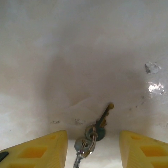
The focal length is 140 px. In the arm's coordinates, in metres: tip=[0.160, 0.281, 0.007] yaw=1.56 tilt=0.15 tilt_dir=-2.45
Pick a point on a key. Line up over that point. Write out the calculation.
Key: at (103, 118)
Where the gripper would land: (93, 137)
Error right in the picture ≈ 0.006 m
Error up in the picture ≈ 0.014 m
Picture right, in the arm's axes = (cos(yaw), sin(yaw)) = (cos(1.56), sin(1.56)) = (0.011, 1.000)
Picture up, in the arm's axes = (-sin(yaw), cos(yaw)) = (-1.000, 0.011)
Move = error right × picture right + error up × picture up = 0.006 × (0.011, 1.000) + 0.014 × (-1.000, 0.011) = (-0.014, 0.006) m
New position = tip + move = (0.160, 0.281) + (-0.014, 0.006) = (0.146, 0.287) m
Distance to move = √((-0.014)² + 0.006²) = 0.015 m
Lined up to begin with (within 0.02 m)? 0.015 < 0.02, so yes
